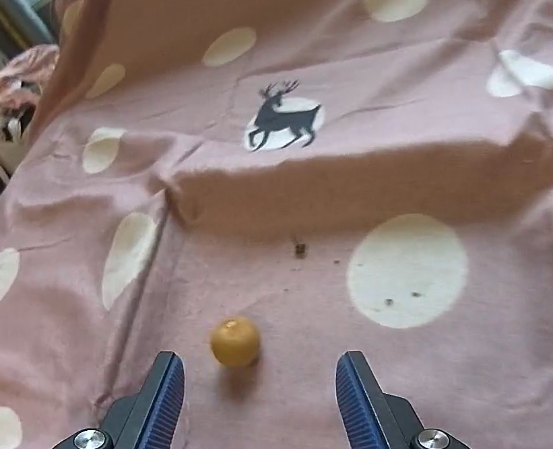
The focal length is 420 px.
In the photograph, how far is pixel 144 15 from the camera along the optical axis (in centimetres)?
50.7

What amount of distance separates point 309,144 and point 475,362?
0.632 feet

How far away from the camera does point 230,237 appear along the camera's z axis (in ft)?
0.91

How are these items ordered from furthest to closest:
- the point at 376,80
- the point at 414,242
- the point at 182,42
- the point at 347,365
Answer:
the point at 182,42 > the point at 376,80 > the point at 414,242 > the point at 347,365

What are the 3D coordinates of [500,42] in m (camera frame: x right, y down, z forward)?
(0.196, -0.162, 0.300)

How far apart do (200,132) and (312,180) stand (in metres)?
0.16

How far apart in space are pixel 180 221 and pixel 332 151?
11.6 cm

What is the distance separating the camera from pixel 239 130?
1.158ft

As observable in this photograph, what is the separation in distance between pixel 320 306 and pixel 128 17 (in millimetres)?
502

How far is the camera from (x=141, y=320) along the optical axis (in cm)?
24.0

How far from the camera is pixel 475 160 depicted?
0.22 meters

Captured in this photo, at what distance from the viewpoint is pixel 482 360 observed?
177 mm

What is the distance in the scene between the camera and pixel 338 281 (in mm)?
236

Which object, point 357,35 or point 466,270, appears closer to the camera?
point 466,270

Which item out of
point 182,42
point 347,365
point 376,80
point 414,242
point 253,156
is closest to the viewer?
point 347,365

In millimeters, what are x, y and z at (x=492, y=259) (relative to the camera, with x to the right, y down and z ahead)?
(119, 17, 207)

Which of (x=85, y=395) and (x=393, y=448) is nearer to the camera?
(x=393, y=448)

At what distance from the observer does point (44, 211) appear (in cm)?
38.1

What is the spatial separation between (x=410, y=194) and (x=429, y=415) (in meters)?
0.13

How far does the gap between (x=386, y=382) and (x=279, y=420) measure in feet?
0.19

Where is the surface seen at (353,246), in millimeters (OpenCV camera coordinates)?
(46, 13, 246)

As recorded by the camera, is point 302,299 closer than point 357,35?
Yes

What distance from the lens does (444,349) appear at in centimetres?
18.8
